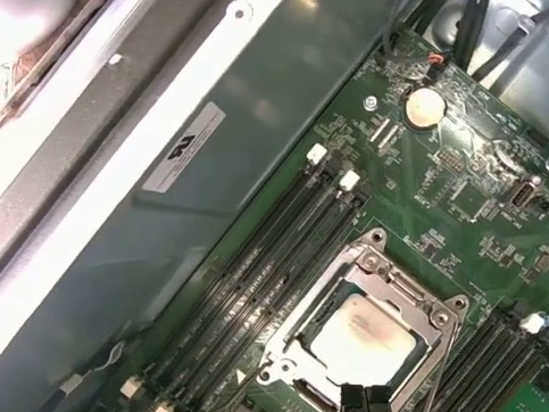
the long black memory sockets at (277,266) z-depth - 234 mm
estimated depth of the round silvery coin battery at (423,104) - 230 mm
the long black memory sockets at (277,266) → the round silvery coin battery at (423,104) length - 112 mm
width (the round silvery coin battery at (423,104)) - 22 mm
